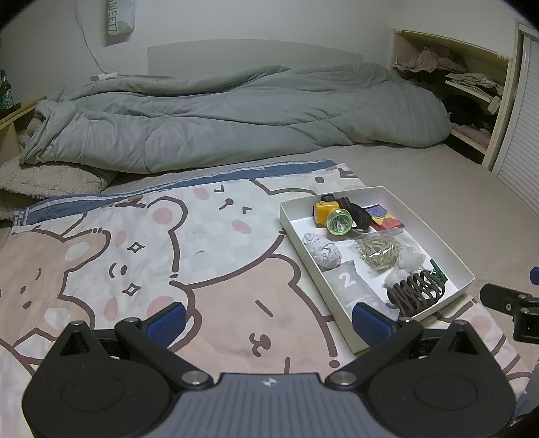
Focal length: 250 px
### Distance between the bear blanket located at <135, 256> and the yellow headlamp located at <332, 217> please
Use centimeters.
Roughly 37.7 cm

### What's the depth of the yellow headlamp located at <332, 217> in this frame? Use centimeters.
Roughly 44.9 cm

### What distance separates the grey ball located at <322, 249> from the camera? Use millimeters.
Roughly 410 mm

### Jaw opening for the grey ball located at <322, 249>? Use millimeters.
Roughly 44 mm

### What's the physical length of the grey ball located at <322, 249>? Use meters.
Roughly 0.072 m

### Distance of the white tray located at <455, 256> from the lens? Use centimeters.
Roughly 38.0 cm

